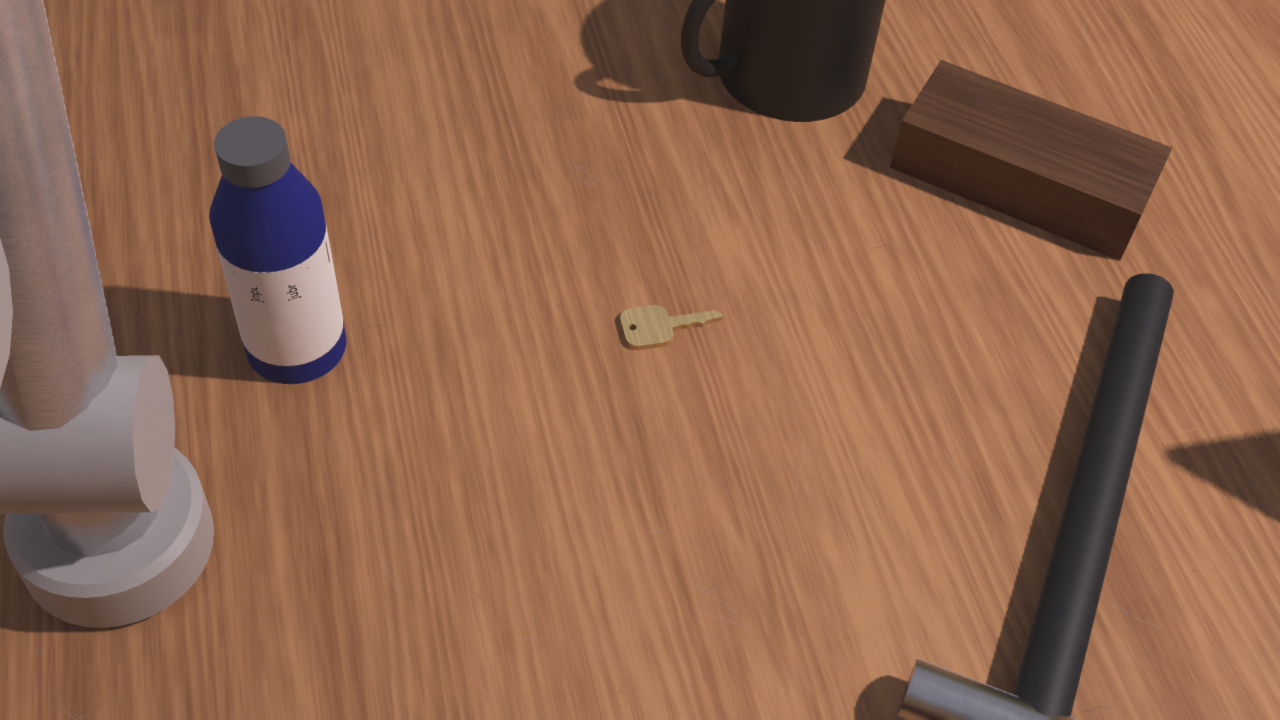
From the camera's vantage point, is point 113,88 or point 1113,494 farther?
point 113,88

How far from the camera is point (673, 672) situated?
2.074ft

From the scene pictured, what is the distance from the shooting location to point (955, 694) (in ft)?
1.980

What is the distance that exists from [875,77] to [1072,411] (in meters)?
0.254

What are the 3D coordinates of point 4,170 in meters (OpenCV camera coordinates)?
(-0.215, -0.064, 0.493)

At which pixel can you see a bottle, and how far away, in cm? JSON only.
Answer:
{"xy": [275, 255], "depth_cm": 64.2}

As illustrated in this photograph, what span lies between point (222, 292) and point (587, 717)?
0.976ft

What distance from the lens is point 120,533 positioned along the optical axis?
1.998ft

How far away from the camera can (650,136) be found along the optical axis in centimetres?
83.3

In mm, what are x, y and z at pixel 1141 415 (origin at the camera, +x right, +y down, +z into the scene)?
(242, 27, 704)

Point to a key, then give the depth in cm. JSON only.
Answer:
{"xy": [658, 325], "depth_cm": 74.4}

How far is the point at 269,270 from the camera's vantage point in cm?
64.8

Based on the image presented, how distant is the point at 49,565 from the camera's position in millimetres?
610

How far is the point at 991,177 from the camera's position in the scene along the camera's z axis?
79.5 cm

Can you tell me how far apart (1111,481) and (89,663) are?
1.513 feet

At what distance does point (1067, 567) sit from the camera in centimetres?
64.6

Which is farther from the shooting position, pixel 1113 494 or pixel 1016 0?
pixel 1016 0

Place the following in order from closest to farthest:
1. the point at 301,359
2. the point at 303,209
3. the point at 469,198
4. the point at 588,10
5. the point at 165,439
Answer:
the point at 165,439 → the point at 303,209 → the point at 301,359 → the point at 469,198 → the point at 588,10

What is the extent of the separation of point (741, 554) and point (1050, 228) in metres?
0.274
